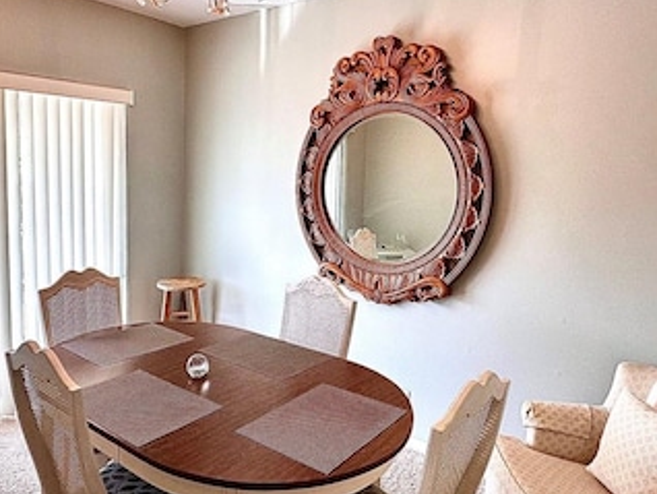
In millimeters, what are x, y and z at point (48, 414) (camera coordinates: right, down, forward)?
(-792, 467, 1433)

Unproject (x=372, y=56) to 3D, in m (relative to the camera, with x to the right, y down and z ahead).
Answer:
(0.23, -1.07, 2.94)

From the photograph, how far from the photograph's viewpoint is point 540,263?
104 inches

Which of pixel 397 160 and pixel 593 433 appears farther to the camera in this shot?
pixel 397 160

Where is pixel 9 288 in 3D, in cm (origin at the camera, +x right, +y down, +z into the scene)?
(-191, 24, 297)

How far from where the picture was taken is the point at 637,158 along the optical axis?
7.71ft

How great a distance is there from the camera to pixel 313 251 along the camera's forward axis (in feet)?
10.8

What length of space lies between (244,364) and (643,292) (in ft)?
5.62

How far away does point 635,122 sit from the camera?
2340 mm

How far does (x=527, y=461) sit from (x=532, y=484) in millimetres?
142

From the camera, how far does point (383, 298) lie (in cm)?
305

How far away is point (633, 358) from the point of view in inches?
96.2

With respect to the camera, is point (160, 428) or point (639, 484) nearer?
point (160, 428)

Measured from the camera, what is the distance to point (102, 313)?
2.68 metres

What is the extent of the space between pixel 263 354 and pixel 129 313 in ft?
6.25

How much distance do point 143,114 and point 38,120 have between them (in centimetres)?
79

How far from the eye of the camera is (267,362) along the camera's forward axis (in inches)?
84.6

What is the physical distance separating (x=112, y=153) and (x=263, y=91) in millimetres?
1125

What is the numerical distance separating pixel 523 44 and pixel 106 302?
96.5 inches

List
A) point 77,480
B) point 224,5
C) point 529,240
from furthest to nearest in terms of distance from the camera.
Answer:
point 529,240 > point 224,5 > point 77,480

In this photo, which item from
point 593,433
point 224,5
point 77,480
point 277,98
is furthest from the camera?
point 277,98

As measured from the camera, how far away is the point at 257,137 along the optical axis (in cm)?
356

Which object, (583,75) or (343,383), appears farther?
(583,75)
